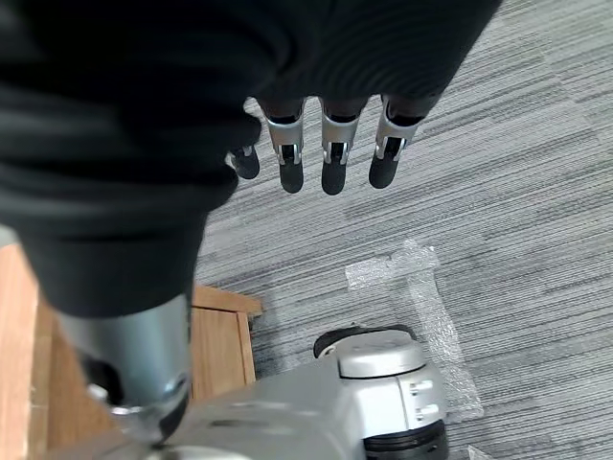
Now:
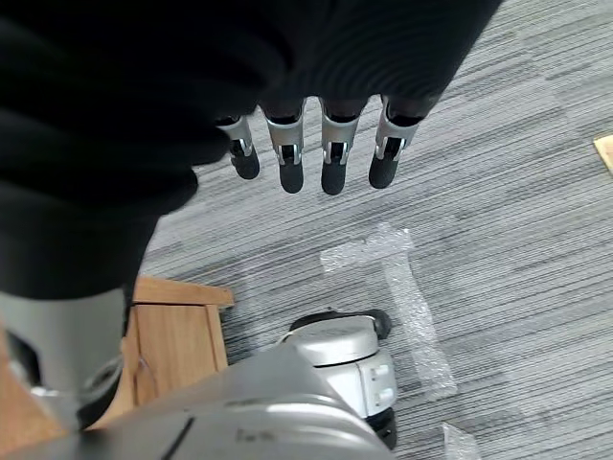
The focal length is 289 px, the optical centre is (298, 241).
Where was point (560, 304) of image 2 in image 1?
[595, 328]
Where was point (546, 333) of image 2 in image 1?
[579, 358]
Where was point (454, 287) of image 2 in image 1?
[481, 307]
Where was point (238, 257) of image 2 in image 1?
[267, 268]
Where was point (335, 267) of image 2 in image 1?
[360, 282]
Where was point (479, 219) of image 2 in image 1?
[507, 239]
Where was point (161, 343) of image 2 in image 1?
[197, 342]
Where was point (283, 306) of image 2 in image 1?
[307, 317]
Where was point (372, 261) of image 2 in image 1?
[397, 277]
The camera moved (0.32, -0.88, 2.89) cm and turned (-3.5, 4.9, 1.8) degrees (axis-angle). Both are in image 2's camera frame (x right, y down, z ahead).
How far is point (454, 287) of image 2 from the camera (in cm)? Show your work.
Same point in image 1: (481, 307)
Lens distortion: small
Without the rotation = (481, 307) rotated by (3.5, -4.9, -1.8) degrees = (448, 281)
Parallax in x = 448 − 454 = -6 px, too small to triangulate
Depth by eye ≈ 55.8 cm
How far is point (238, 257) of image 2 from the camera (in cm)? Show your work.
Same point in image 1: (267, 268)
Lens distortion: small
Without the rotation = (267, 268) rotated by (3.5, -4.9, -1.8) degrees = (242, 252)
Parallax in y = 252 − 257 = -5 px, too small to triangulate
Depth by eye ≈ 65.0 cm
